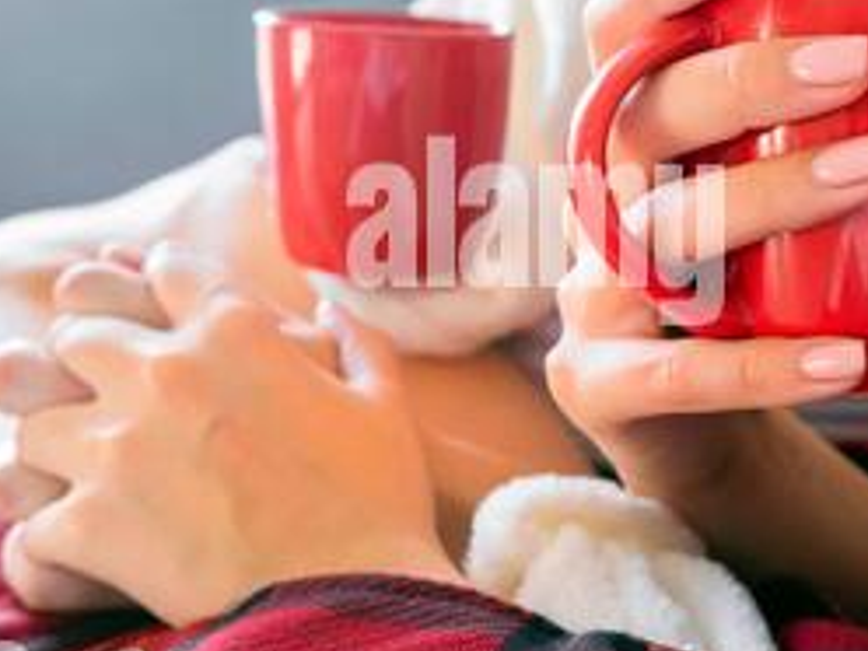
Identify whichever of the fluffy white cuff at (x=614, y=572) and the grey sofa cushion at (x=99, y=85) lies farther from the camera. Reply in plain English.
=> The grey sofa cushion lies farther out.
